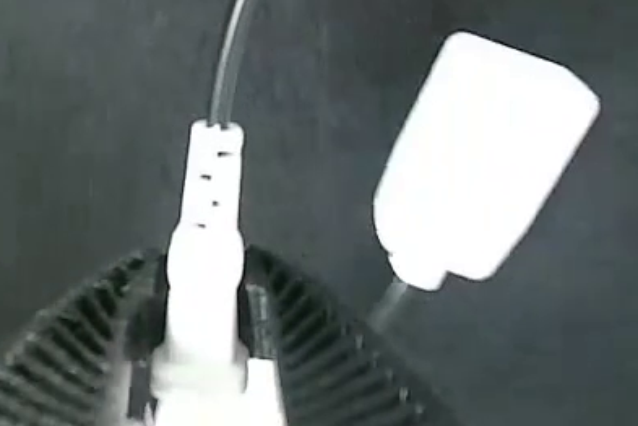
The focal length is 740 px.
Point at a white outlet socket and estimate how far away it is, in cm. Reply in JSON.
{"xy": [486, 160], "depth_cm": 15.7}
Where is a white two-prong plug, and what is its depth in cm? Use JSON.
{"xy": [208, 195], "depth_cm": 13.3}
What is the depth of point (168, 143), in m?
0.184
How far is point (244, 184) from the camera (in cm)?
18.7
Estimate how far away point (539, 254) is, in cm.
18.7
